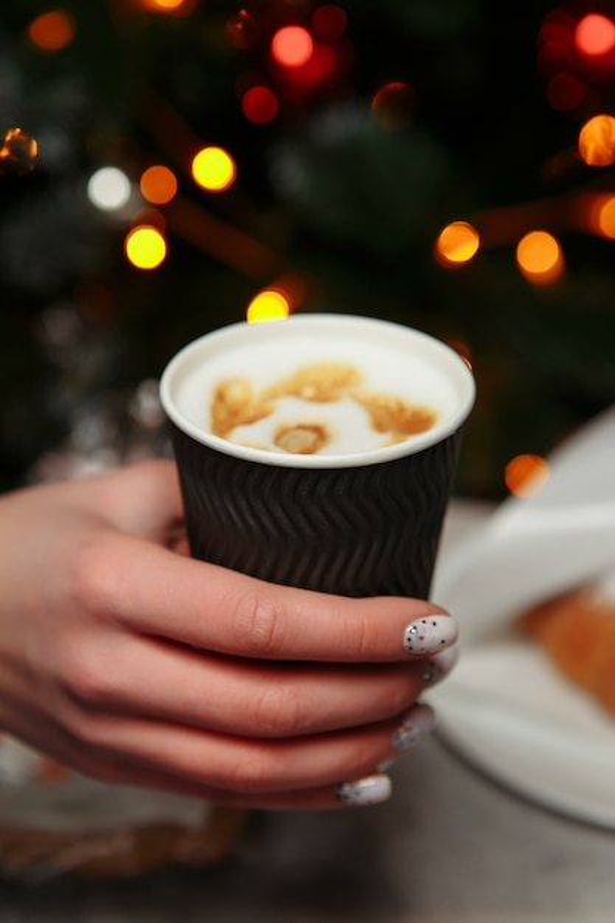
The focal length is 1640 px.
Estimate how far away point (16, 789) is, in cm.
53.8
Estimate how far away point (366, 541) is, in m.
0.418
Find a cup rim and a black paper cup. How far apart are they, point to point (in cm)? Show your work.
Cup rim: pixel (339, 457), depth ≈ 39.5 cm
Black paper cup: pixel (335, 485), depth ≈ 40.1 cm
Gap in the image plane ≈ 0.7 cm
Depth gap = 40.1 - 39.5 = 0.6 cm
Straight-line distance = sqrt(gap in the image plane^2 + depth gap^2) = sqrt(0.7^2 + 0.6^2) = 0.9 cm
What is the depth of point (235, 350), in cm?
46.5
